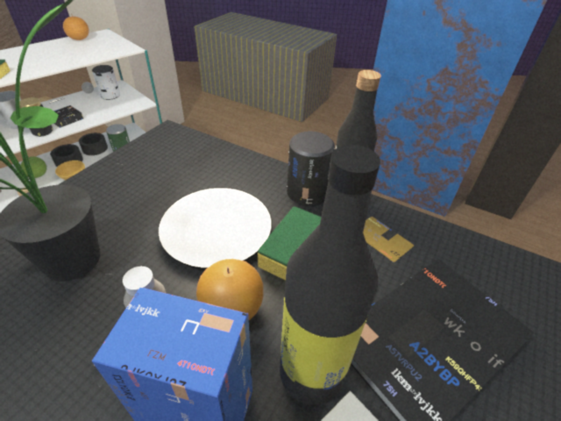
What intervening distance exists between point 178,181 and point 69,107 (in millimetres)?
893

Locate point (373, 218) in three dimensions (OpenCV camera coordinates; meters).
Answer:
(0.159, 0.014, 0.619)

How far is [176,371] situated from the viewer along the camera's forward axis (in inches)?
10.29

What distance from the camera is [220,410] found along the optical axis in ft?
0.877

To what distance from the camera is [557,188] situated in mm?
2077

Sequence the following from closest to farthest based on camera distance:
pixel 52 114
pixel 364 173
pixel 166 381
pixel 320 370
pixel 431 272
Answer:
pixel 364 173, pixel 166 381, pixel 320 370, pixel 52 114, pixel 431 272

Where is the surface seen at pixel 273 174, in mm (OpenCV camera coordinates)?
(-14, -71, 704)

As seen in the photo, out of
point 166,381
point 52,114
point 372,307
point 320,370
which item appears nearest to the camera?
point 166,381

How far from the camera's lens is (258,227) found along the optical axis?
58.0cm

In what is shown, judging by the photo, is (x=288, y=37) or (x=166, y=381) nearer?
(x=166, y=381)

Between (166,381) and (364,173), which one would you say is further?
(166,381)

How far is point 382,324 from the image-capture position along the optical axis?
0.455m

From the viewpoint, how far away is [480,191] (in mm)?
1861

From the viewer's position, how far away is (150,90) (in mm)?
2133

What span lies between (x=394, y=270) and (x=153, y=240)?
1.221 ft

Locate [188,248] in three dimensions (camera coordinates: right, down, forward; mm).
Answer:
(-139, 58, 549)

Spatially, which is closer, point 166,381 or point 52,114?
point 166,381

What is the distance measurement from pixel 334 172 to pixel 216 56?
263.8 centimetres

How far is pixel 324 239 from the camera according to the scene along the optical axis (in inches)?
10.19

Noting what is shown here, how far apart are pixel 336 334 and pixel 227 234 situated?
1.042ft

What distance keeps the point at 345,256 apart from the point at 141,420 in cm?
26.0

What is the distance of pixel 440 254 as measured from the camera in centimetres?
56.6

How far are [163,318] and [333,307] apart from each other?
13.6 centimetres
